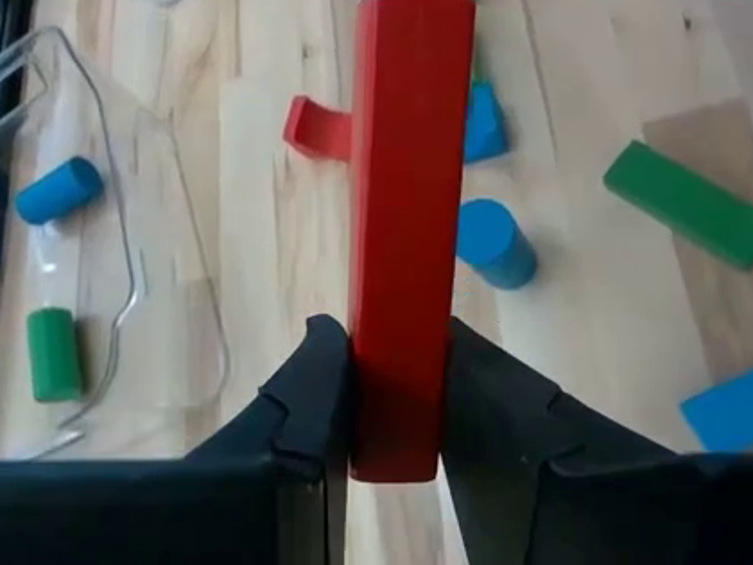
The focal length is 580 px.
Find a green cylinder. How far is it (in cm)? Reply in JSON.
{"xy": [51, 330], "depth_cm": 40.3}
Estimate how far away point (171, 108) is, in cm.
45.4
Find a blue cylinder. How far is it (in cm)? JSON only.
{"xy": [493, 248], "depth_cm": 25.2}
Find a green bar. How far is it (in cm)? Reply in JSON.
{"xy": [689, 203], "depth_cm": 26.6}
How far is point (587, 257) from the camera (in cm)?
29.2
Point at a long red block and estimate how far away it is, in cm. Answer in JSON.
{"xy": [413, 26], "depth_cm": 7.8}
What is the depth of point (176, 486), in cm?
3.5
